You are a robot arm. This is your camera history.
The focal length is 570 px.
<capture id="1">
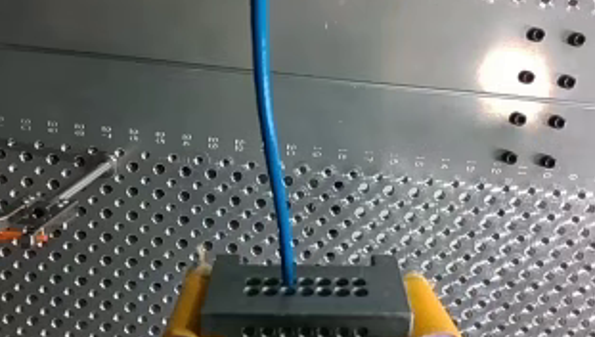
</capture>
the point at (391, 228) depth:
0.459 m
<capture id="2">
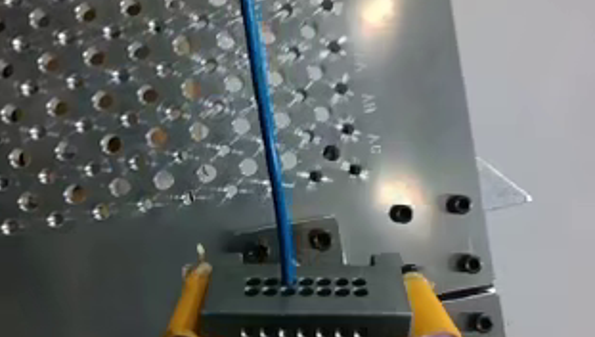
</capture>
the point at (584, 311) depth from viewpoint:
0.331 m
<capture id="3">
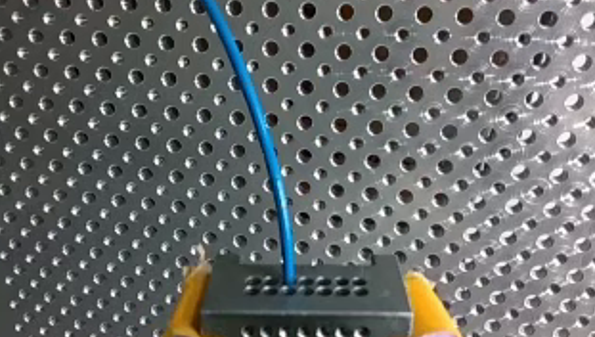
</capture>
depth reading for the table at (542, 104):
0.305 m
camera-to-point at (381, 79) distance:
0.315 m
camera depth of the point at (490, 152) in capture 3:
0.318 m
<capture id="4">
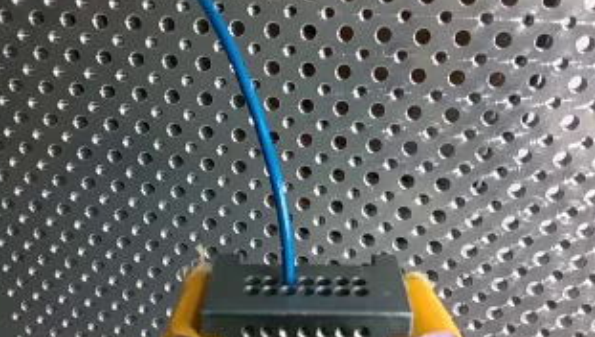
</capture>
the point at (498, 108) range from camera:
0.311 m
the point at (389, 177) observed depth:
0.333 m
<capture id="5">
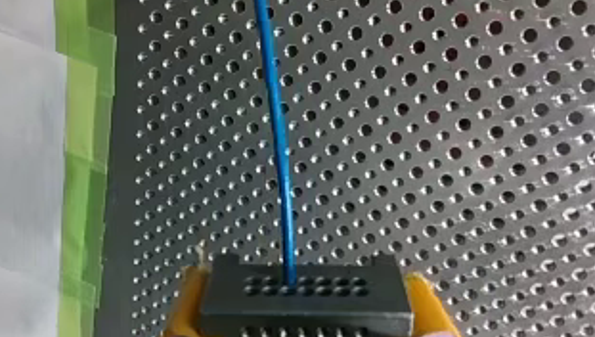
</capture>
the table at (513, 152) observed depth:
0.365 m
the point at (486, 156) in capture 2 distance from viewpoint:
0.311 m
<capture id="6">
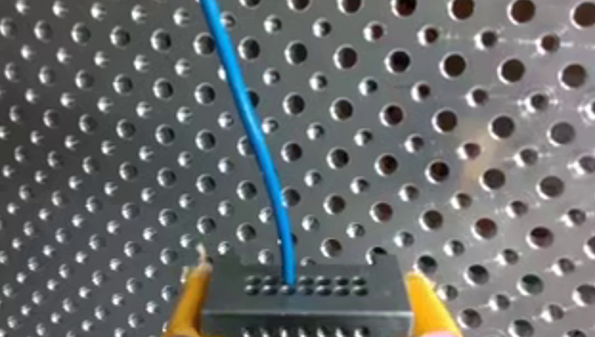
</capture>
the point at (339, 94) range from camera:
0.229 m
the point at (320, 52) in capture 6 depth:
0.227 m
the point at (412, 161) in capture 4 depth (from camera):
0.328 m
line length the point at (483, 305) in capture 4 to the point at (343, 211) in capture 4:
0.104 m
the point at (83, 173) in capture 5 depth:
0.483 m
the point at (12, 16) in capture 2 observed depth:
0.264 m
